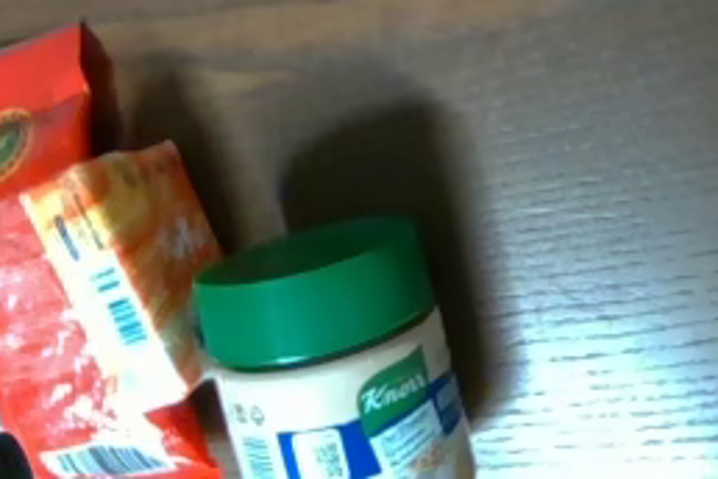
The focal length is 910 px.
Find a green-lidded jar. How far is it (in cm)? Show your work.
Position in the image: (318, 310)
Edge pixels: (228, 425), (449, 366)
Size in the image = √((449 − 228)² + (425 − 366)²) = 229 px
True size ≈ 6.2 cm
Distance from the camera = focal length × true size / size in the image = 910 × 6.2 / 229 = 24.6 cm
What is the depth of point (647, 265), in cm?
26.8
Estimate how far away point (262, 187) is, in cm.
29.8
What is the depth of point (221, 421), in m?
0.319
